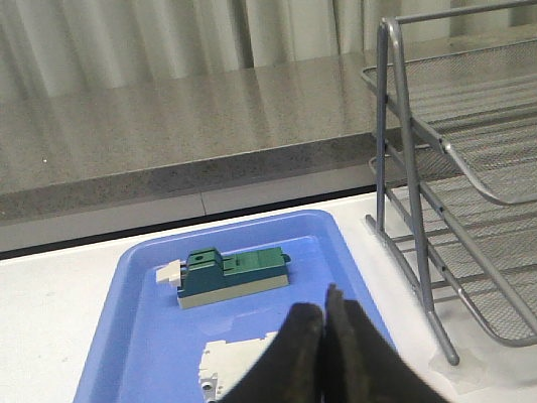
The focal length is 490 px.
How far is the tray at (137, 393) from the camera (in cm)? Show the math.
Real size: about 28.4 cm
Edges: (81, 376), (349, 255)
Size in pixels = sqrt((349 - 81)^2 + (376 - 255)^2) = 294 px
Depth = focal length * real size / size in pixels = 490 * 28.4 / 294 = 47.3 cm
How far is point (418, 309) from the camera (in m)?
0.504
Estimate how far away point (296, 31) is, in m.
1.145
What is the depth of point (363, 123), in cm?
72.8
